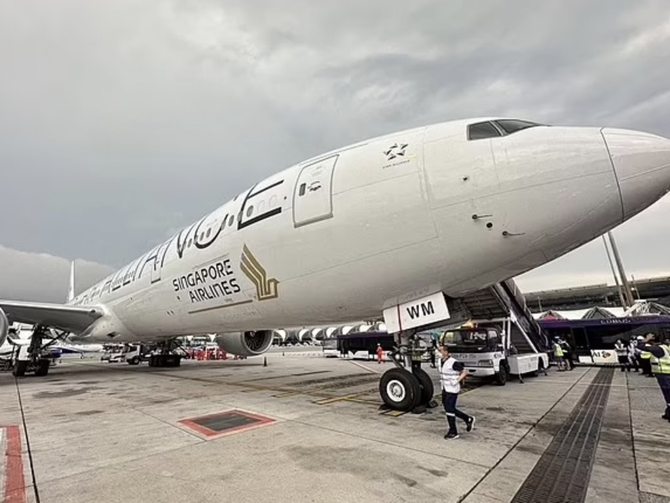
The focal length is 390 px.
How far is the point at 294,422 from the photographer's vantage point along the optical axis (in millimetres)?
6047

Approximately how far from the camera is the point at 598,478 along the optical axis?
3.65 meters

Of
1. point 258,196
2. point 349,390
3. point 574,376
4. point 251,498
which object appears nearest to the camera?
point 251,498

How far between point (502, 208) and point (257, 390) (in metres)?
7.47

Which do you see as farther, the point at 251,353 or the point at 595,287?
the point at 595,287

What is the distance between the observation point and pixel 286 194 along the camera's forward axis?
6824mm

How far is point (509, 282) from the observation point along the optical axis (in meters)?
14.3

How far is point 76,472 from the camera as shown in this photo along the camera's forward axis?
395cm

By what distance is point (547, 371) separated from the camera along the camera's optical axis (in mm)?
15656

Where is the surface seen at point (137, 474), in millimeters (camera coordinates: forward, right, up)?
(3824, -1957, -2214)

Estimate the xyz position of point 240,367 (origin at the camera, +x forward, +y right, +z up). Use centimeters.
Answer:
(1744, -427, -526)

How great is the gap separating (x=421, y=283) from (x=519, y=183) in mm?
1929

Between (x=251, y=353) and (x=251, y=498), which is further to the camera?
(x=251, y=353)

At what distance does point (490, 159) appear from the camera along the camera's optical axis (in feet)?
16.6

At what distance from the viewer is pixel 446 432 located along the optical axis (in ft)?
17.2

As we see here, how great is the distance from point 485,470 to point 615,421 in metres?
4.03

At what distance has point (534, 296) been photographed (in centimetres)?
6662

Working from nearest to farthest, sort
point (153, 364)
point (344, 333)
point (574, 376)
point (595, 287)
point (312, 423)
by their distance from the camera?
1. point (312, 423)
2. point (574, 376)
3. point (153, 364)
4. point (344, 333)
5. point (595, 287)

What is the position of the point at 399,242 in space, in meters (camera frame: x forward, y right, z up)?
(5.50, 0.93, 0.14)

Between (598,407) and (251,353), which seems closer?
(598,407)

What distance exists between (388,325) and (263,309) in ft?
8.35

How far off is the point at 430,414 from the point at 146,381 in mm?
10170

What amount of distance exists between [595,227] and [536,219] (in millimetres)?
721
